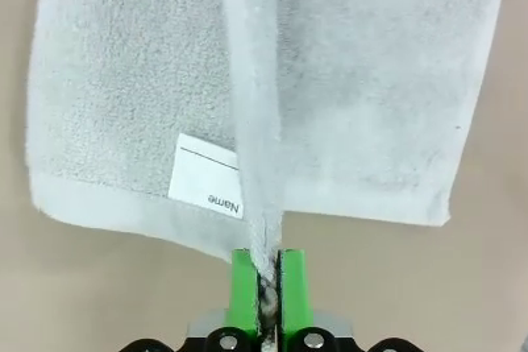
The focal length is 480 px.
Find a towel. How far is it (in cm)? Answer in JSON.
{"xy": [281, 1], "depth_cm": 19.5}
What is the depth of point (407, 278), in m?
0.261
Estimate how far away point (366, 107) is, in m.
0.219
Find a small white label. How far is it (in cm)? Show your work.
Pixel: (204, 178)
Edge pixels: (201, 206), (219, 146)
Apparent size = √((219 - 201)² + (206 - 146)²) = 63 px
Real size ≈ 2.9 cm
Depth = focal length · real size / apparent size = 480 · 2.9 / 63 = 22.1 cm
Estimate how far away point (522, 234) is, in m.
0.266
